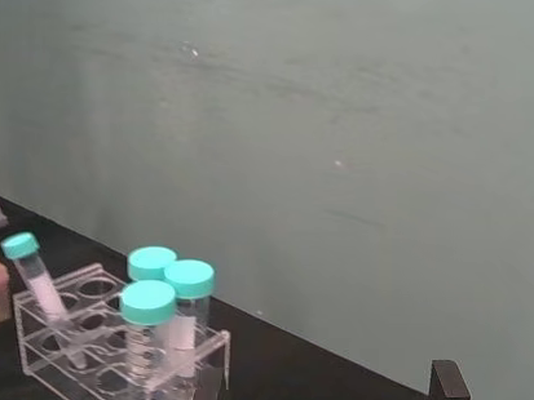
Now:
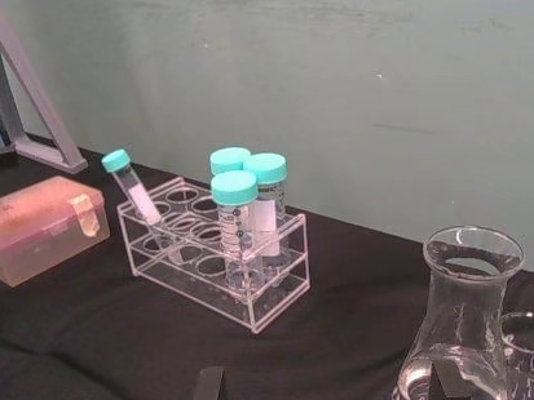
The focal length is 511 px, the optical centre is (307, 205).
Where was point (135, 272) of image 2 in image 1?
[26, 371]
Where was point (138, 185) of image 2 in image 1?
[44, 274]
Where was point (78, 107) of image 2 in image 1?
[20, 144]
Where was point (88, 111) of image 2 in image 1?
[31, 150]
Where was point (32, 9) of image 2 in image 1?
out of view
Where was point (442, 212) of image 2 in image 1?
[386, 309]
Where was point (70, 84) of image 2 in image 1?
[16, 120]
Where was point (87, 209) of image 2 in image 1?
out of view
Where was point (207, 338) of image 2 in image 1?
out of view
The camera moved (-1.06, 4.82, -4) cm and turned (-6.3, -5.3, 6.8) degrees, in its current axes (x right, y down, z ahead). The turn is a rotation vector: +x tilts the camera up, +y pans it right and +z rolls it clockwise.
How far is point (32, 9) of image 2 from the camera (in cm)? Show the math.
In image 1: out of view, so can't triangulate
Depth by eye ≈ 131.3 cm
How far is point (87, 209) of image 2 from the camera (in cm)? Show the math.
In image 1: out of view, so can't triangulate
Depth by eye ≈ 51.7 cm
